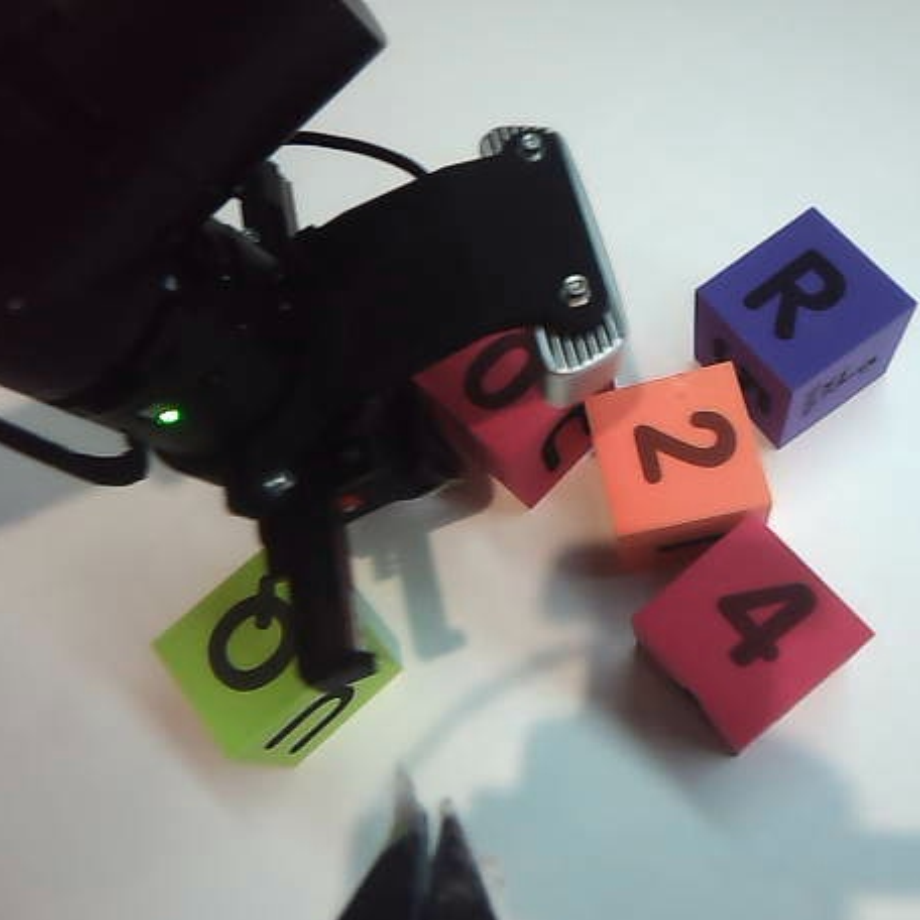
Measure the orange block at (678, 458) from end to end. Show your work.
Real size: about 5.4 cm
Endpoints: (659, 380), (699, 538)
Size in the image = sqrt((699 - 659)^2 + (538 - 380)^2) = 163 px
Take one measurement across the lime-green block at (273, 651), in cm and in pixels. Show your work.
Real size: about 6.6 cm
Endpoints: (219, 588), (338, 727)
Size in the image = sqrt((338 - 219)^2 + (727 - 588)^2) = 183 px
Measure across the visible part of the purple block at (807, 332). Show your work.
Real size: about 6.5 cm
Endpoints: (740, 259), (859, 388)
Size in the image = sqrt((859 - 740)^2 + (388 - 259)^2) = 176 px
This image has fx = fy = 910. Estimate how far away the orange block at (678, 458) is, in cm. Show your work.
Depth = focal length * real size / size in the image = 910 * 5.4 / 163 = 30.1 cm
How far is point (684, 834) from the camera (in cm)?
30.3
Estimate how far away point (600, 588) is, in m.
0.34
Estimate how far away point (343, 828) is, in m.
0.32
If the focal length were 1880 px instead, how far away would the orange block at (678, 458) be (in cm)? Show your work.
Depth = focal length * real size / size in the image = 1880 * 5.4 / 163 = 62.3 cm
